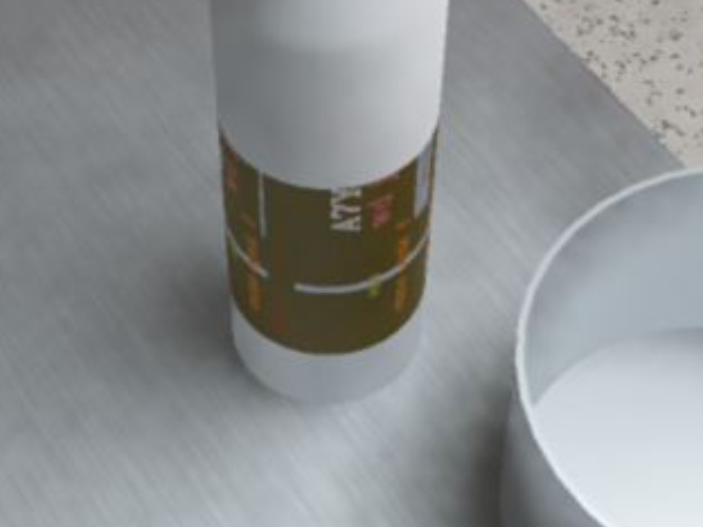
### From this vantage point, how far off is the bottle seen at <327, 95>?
0.643 metres

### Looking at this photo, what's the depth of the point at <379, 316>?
0.765 metres

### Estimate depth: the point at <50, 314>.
0.837 metres

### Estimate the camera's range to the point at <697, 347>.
0.826 metres

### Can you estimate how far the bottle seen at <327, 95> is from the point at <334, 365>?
0.177 metres

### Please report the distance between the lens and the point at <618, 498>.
0.779 metres

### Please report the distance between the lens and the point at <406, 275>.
0.757 metres

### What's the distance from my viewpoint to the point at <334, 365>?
0.785 metres

